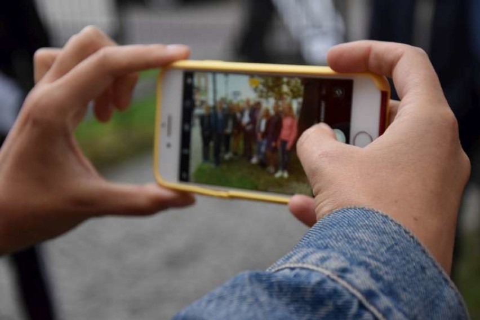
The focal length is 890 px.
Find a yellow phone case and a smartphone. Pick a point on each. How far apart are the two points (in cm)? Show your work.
Yellow phone case: at (244, 69), depth ≈ 50.2 cm
Smartphone: at (255, 125), depth ≈ 51.6 cm
Offset across the image ≈ 3.1 cm
Depth offset = 51.6 - 50.2 = 1.4 cm
Total distance = √(offset across the image² + depth offset²) = √(3.1² + 1.4²) = 3.4 cm
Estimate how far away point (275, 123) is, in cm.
50.9
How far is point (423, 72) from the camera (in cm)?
41.8
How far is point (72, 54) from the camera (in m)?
0.521
